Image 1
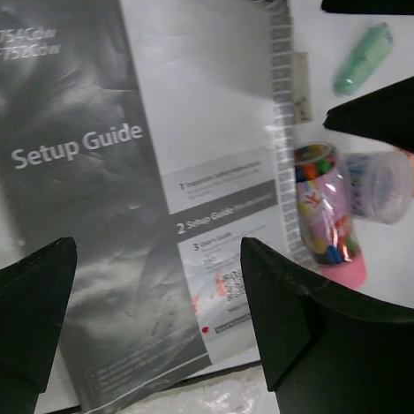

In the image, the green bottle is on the right.
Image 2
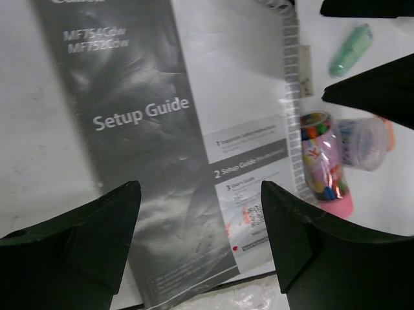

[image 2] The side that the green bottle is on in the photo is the right.
